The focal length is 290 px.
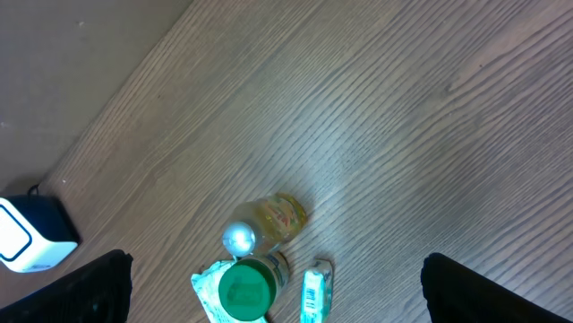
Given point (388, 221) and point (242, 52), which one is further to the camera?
point (242, 52)

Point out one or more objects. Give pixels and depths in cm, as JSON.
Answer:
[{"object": "scanner", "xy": [26, 235], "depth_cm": 45.4}]

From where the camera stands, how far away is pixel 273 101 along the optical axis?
0.421 meters

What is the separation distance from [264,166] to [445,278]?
34.8cm

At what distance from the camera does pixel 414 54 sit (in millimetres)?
371

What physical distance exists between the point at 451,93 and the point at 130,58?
1.564 ft

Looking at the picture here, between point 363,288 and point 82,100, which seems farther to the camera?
point 82,100

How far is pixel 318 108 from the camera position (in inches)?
15.86

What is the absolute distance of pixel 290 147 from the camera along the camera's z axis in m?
0.412

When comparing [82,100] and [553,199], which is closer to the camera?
[553,199]

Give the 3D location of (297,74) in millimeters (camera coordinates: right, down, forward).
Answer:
(20, -121, 412)

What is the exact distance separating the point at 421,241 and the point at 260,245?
0.216 m

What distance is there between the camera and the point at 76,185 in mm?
519

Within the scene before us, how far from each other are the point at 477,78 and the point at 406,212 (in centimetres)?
18.4

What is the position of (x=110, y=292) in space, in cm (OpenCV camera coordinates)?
(-5.0, 3.8, 8.3)

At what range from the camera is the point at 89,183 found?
20.10 inches

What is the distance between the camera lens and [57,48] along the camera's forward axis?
383 mm

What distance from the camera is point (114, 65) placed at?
45.8 cm
